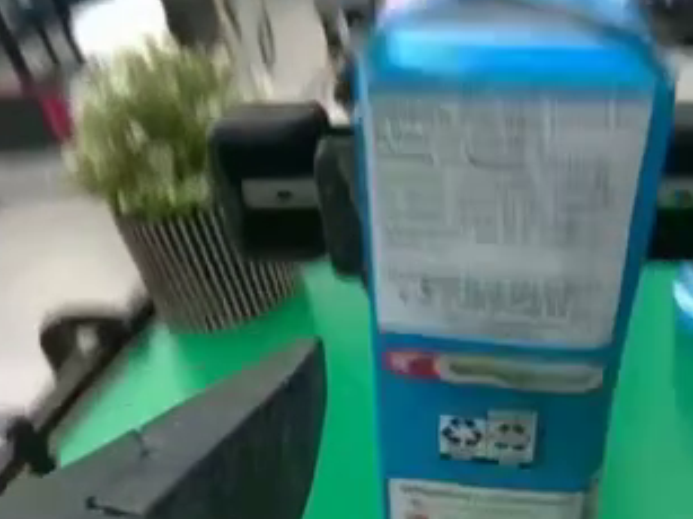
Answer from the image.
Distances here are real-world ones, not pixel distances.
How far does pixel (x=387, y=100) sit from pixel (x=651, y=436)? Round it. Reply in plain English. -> The 3D distance between pixel (x=651, y=436) and pixel (x=387, y=100) comes to 39cm.
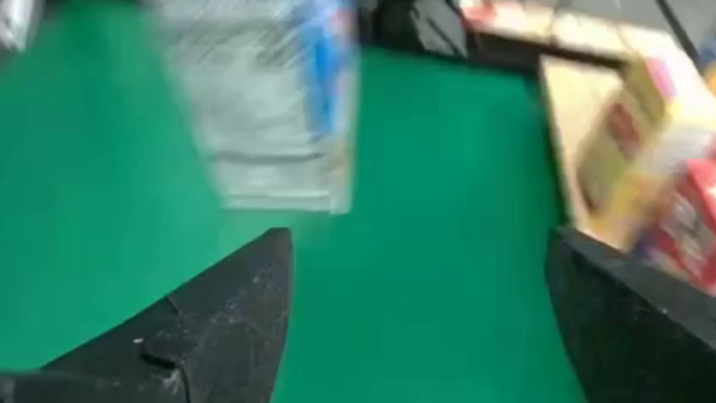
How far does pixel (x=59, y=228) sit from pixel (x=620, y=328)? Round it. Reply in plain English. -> The 3D distance between pixel (x=620, y=328) and pixel (x=59, y=228) comes to 41cm.
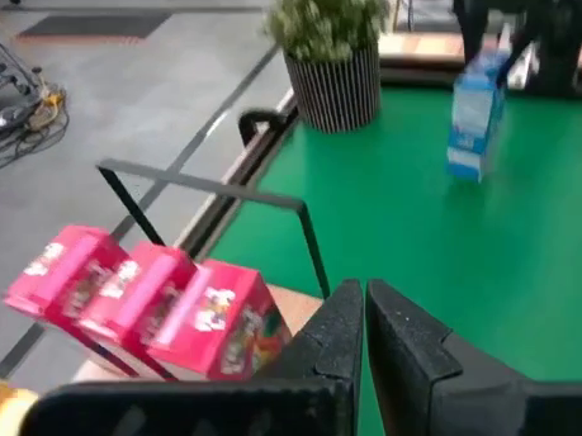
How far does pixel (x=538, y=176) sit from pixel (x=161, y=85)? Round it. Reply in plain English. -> The 3D distance between pixel (x=161, y=85) and pixel (x=538, y=176) comes to 258cm.
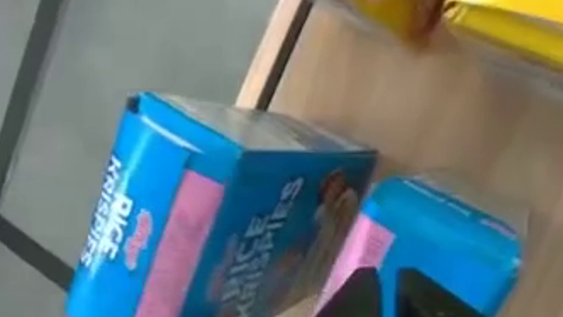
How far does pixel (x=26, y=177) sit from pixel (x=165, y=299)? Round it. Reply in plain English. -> The 3D distance between pixel (x=165, y=299) and pixel (x=26, y=177) comes to 159cm.
